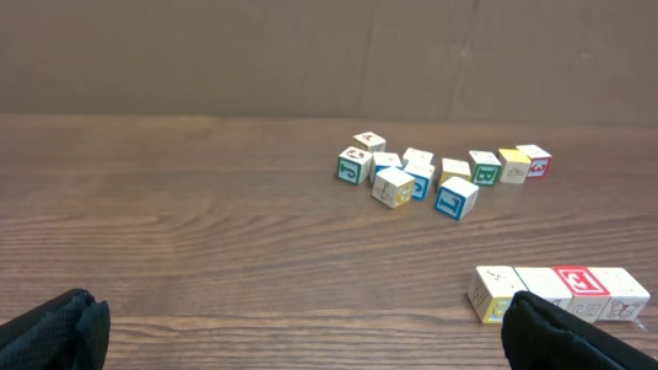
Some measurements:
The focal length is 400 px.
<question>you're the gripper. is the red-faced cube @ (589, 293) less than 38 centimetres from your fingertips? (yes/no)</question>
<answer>Yes.</answer>
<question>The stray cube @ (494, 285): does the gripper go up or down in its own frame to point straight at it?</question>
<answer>Down.</answer>
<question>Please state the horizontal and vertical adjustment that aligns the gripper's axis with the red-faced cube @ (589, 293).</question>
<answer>21.8 centimetres to the right, 13.4 centimetres down.</answer>
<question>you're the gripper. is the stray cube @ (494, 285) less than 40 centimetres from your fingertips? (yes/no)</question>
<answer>Yes.</answer>
